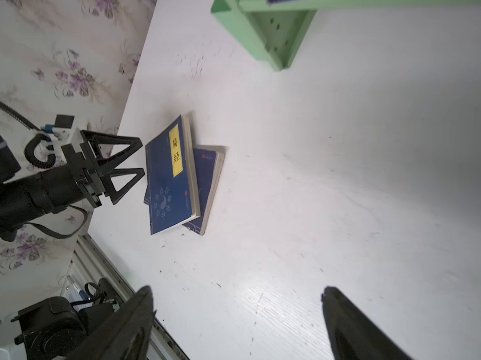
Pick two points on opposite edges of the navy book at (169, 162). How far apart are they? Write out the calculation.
True size ≈ 18.6 cm
Opposite edges: (166, 128), (175, 225)
Size in pixels = √((175 − 166)² + (225 − 128)²) = 97 px
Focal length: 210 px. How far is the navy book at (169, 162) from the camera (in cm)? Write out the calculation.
Distance from the camera = focal length × true size ÷ size in pixels = 210 × 18.6 ÷ 97 = 40.3 cm
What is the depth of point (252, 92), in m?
0.34
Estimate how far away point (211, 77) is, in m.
0.41
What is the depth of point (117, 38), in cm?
62.0
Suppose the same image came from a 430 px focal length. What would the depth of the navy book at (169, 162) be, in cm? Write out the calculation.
Distance from the camera = focal length × true size ÷ size in pixels = 430 × 18.6 ÷ 97 = 82.5 cm
